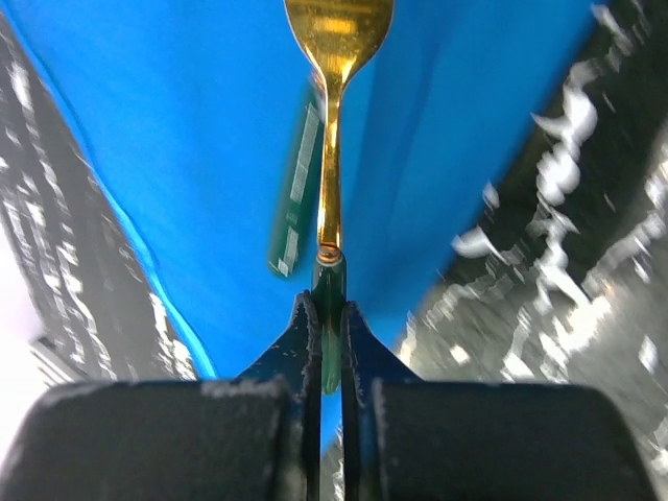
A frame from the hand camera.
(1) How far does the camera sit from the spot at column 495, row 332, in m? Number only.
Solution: 0.145
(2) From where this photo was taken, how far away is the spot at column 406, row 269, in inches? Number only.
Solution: 6.0
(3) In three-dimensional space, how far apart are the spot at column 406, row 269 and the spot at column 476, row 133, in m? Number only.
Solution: 0.055
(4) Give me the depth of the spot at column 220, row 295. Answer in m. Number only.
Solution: 0.226
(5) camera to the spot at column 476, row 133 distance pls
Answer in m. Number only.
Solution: 0.118
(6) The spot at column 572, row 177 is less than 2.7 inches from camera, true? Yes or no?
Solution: no
